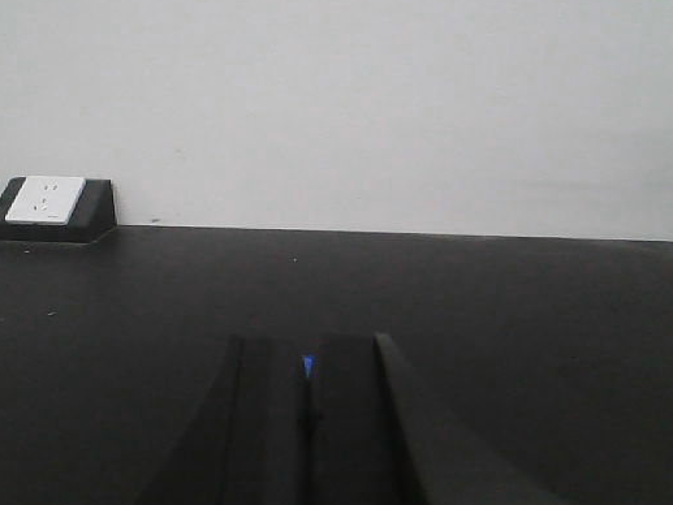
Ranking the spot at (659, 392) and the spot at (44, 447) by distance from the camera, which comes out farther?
the spot at (659, 392)
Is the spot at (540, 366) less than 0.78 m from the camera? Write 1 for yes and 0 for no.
1
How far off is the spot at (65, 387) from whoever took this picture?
0.513 m
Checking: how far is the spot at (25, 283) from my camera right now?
0.712 m
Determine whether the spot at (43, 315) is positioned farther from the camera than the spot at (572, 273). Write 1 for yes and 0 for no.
0
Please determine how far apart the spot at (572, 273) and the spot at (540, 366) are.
0.240 m
